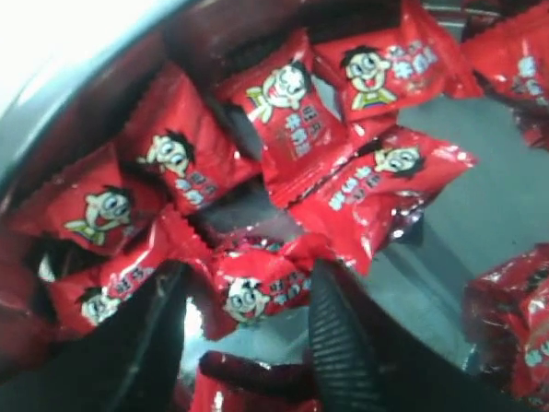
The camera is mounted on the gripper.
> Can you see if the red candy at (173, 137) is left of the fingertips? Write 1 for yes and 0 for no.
1
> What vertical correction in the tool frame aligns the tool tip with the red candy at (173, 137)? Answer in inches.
up by 1.6
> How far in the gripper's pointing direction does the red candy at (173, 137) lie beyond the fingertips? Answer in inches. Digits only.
0.2
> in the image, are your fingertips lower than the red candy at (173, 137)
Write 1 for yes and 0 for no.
1
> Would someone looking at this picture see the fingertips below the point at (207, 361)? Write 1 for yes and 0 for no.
0
